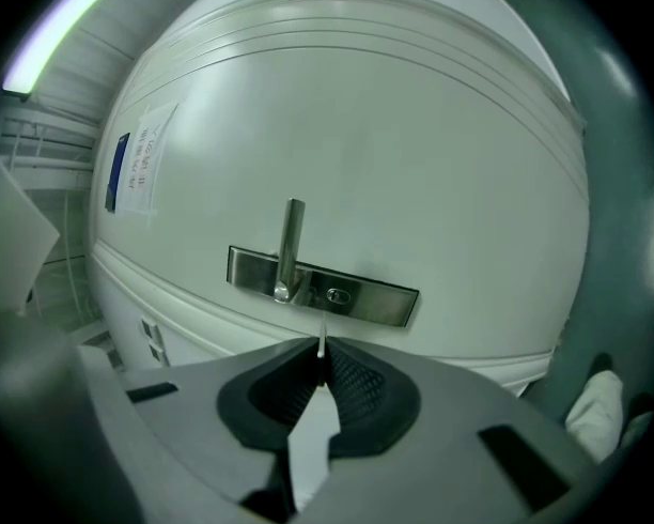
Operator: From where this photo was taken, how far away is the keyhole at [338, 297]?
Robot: Estimated at 0.249 m.
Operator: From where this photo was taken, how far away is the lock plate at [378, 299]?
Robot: Estimated at 0.246 m.
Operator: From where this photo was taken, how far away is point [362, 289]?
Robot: Estimated at 0.244 m.
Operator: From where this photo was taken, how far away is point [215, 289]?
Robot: Estimated at 0.281 m.
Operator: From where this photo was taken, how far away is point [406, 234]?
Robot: Estimated at 0.231 m.
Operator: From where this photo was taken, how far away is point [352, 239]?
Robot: Estimated at 0.239 m.
